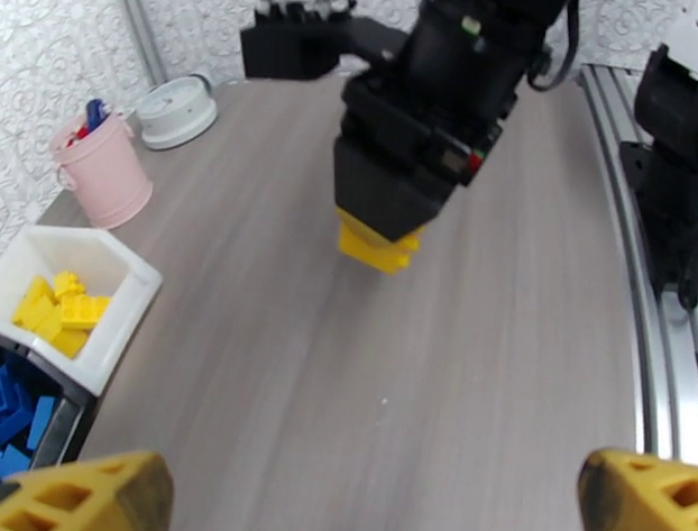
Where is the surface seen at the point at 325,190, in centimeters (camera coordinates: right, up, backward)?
(-2.2, 7.3, -45.7)

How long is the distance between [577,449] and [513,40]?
0.236 metres

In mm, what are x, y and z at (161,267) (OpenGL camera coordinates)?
(-181, -2, -427)

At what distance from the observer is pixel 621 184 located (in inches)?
15.63

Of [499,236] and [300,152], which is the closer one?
[499,236]

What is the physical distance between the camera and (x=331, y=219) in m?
0.427

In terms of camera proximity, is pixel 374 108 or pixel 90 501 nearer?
pixel 90 501

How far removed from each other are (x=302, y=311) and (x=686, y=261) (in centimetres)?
31.5

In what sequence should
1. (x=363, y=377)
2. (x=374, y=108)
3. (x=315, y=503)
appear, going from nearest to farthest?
(x=374, y=108), (x=315, y=503), (x=363, y=377)

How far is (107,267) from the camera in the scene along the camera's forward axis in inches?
15.01

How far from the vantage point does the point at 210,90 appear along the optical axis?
2.070 feet

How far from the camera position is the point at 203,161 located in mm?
540

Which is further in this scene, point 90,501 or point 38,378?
point 38,378

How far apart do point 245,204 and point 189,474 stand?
272 millimetres

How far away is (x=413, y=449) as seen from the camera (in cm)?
27.4

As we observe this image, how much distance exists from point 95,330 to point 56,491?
293 mm

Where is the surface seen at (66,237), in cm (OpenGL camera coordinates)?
(-25.9, 2.4, -36.9)

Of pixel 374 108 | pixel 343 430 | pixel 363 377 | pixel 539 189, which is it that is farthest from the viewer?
pixel 539 189

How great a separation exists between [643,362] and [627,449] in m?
0.073

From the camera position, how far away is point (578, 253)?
35.2cm

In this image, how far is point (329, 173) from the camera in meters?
0.475

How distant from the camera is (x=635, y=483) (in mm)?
68

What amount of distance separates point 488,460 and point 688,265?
22.1 centimetres
